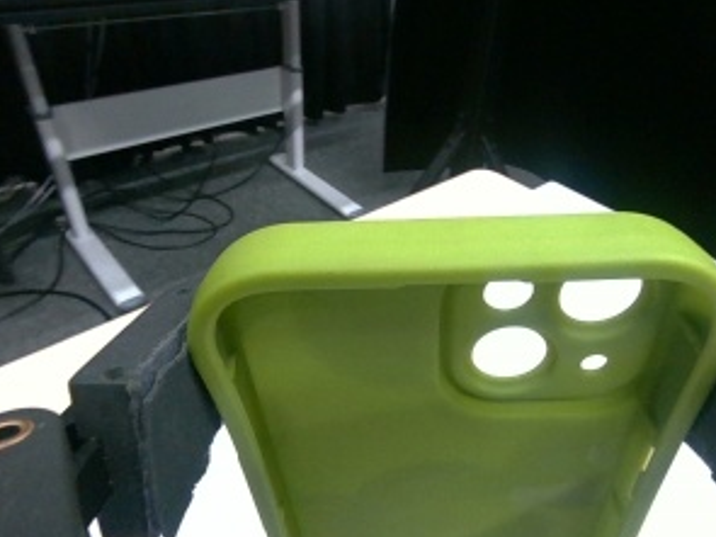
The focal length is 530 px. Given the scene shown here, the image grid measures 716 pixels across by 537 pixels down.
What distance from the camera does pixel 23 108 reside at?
1.63m

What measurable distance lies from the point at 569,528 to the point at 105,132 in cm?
165.8

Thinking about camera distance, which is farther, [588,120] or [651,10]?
[588,120]

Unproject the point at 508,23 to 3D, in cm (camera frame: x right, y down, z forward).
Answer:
(42.1, -68.3, 143.7)

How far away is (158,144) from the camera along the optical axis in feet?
6.60

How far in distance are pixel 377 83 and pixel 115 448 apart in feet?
8.59

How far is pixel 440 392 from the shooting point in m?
0.09

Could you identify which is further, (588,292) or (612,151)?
(612,151)

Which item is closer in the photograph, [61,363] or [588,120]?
[61,363]

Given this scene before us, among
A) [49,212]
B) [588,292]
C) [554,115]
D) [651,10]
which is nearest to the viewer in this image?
[588,292]

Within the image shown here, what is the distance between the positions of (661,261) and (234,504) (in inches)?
11.20

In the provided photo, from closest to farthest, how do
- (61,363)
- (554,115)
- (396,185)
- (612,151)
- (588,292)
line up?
(61,363) < (588,292) < (612,151) < (554,115) < (396,185)

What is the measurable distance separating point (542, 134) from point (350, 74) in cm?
118.7

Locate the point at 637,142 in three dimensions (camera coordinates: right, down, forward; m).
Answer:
(0.635, -0.287, 1.150)

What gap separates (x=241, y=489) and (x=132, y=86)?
174.5cm

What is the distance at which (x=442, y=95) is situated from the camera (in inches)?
63.99

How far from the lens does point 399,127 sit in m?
1.64

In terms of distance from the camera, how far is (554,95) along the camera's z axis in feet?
4.46

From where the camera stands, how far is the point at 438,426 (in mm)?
92

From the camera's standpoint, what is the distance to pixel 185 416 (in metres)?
0.08

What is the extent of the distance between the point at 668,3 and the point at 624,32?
11.3 cm

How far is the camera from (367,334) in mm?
82

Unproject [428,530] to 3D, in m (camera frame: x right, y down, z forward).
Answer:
(0.016, 0.059, 0.116)
